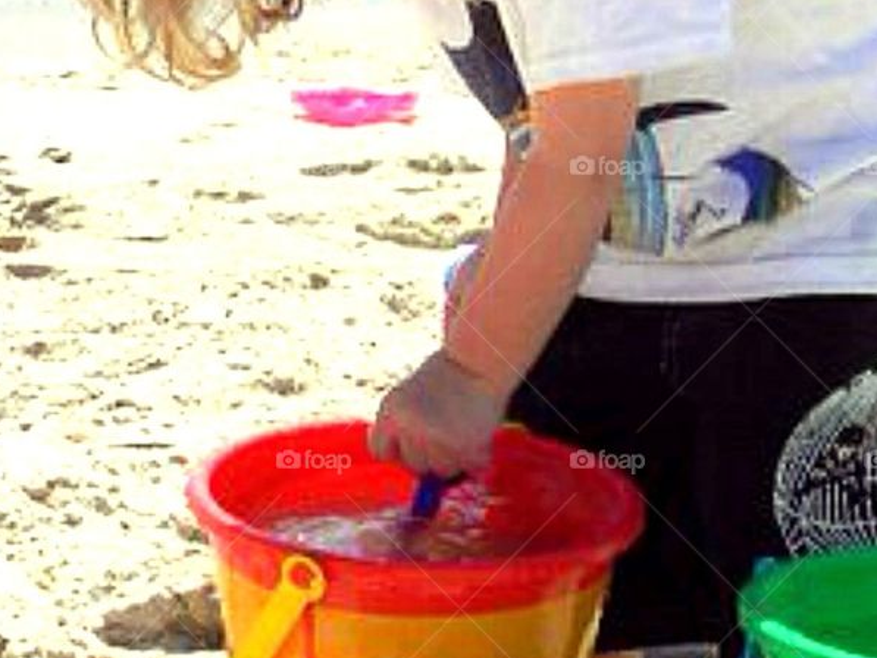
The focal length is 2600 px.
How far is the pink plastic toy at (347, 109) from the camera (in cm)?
433.2
